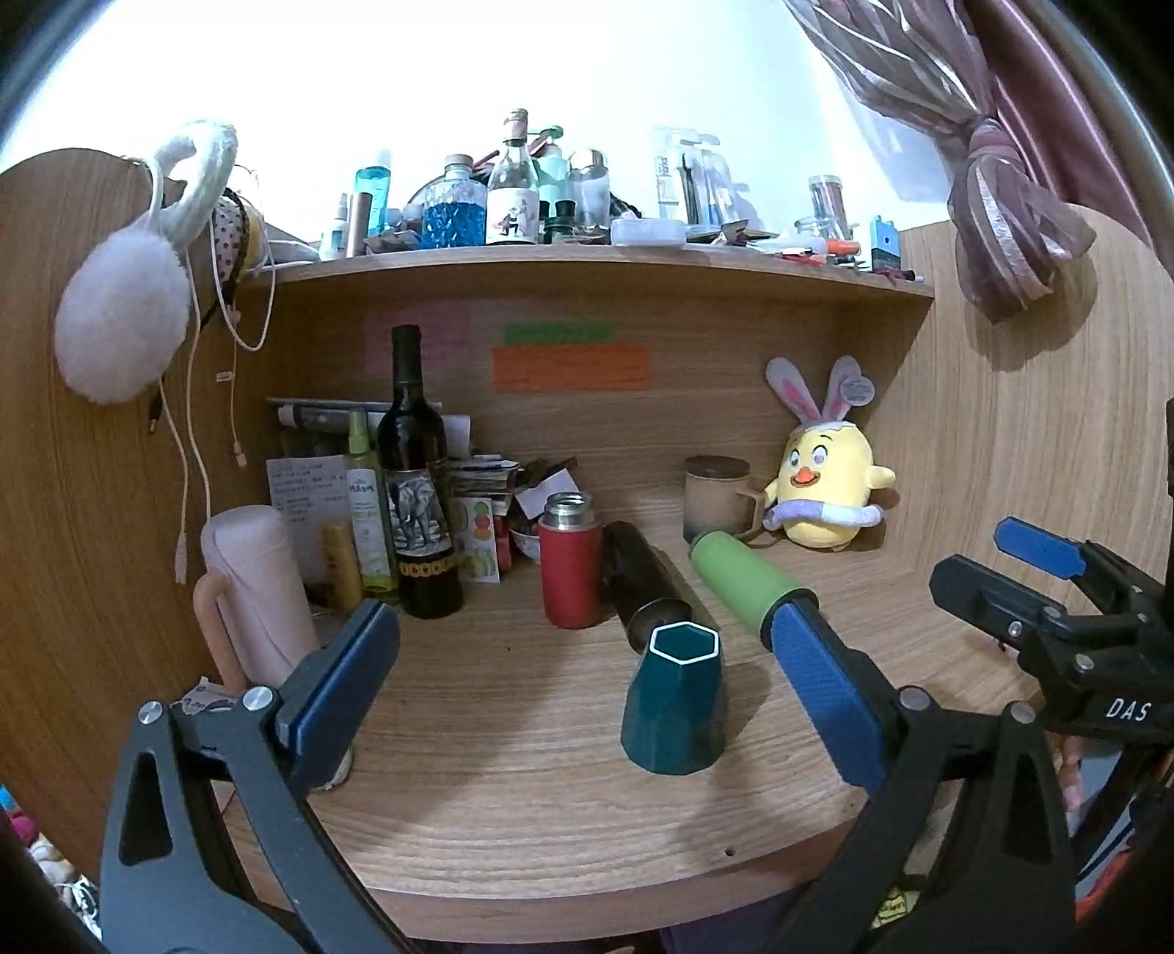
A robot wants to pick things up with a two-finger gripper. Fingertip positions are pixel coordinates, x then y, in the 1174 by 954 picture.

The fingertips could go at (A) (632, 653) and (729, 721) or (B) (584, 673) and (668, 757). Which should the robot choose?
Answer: A

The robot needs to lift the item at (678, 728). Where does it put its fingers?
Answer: [[614, 678], [741, 685]]

